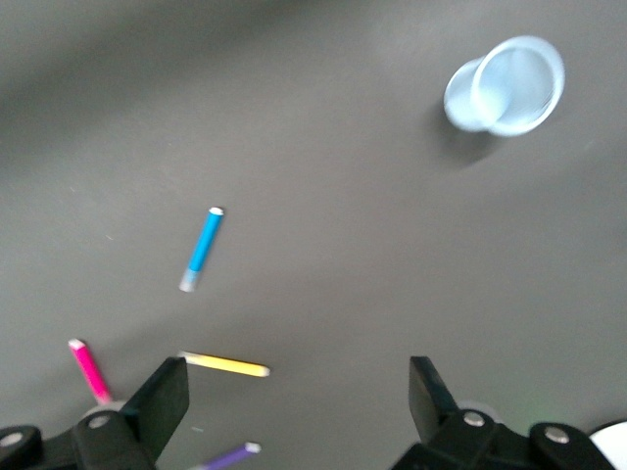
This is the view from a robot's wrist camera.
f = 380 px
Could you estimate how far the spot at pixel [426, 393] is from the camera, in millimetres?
Roughly 122 mm.

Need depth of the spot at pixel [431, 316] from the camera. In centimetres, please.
Roughly 55.7 cm.

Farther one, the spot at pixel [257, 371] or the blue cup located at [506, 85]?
The spot at pixel [257, 371].

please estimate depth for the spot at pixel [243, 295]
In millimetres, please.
Roughly 560 mm.

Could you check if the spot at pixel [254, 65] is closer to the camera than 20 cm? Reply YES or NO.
NO.

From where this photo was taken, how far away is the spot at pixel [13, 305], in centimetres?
Roughly 57.8 cm.

